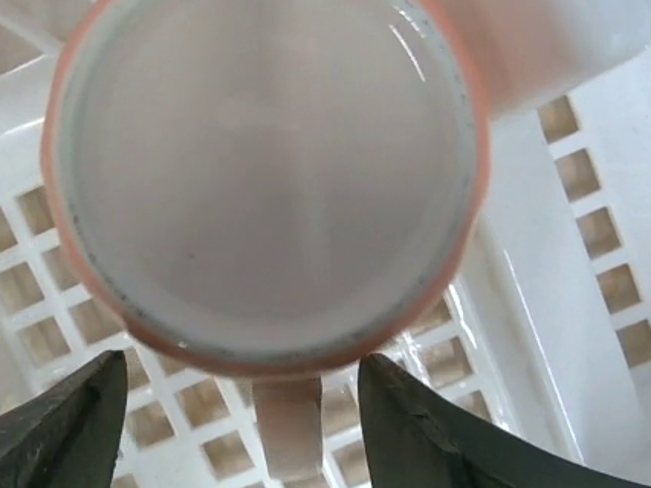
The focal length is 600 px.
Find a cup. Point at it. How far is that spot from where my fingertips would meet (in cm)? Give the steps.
Where the fingertips would meet: at (243, 363), depth ≈ 14.9 cm
Cup: at (266, 135), depth ≈ 9.8 cm
Ahead = object depth − fingertip depth = 9.8 − 14.9 = -5.1 cm
Right of the fingertips ≈ 0.5 cm
Down from the fingertips ≈ -4.4 cm
Straight-line distance = √(ahead² + right² + down²) = √((-5.1)² + 0.5² + (-4.4)²) = 6.8 cm
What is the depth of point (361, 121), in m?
0.10
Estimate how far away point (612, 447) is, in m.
0.19
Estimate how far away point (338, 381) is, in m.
0.20
